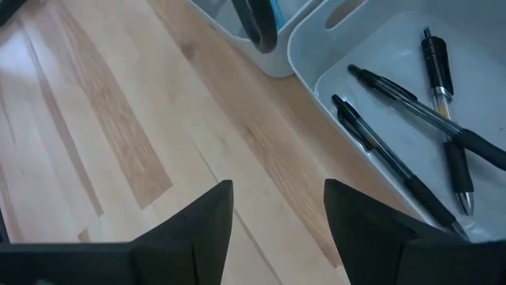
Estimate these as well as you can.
The scene depth at the dark pen at (352, 121) is 213 millimeters.
To bring the tool in line with the dark pen at (352, 121), nudge it right.
